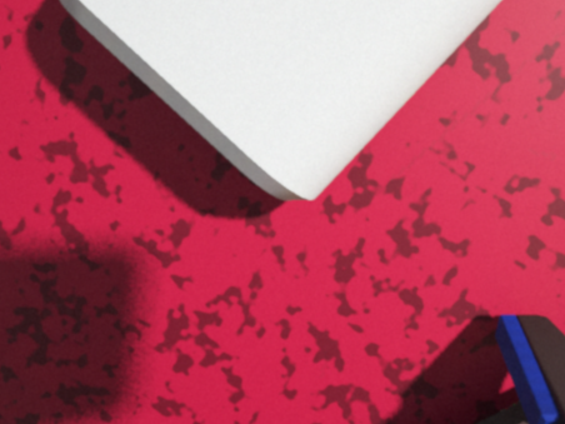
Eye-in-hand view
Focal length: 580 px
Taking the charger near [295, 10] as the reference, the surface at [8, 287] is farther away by 31 mm.
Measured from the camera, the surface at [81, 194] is 87 mm away.
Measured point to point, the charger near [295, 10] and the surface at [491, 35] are 30 mm apart.
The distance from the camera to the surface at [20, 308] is 92 mm.
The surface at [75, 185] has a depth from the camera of 87 mm.
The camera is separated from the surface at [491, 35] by 75 mm.
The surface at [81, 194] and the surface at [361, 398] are 52 mm apart.
